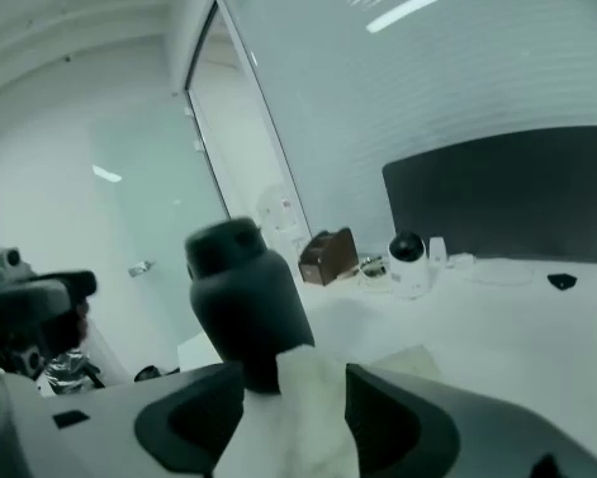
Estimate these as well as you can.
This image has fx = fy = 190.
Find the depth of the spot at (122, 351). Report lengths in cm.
108.6

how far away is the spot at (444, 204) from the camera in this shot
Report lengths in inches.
14.9

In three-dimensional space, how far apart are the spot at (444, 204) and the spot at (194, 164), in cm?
174.5

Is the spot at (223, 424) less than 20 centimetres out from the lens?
Yes

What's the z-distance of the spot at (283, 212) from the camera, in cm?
190.8

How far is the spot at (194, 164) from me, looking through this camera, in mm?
1503

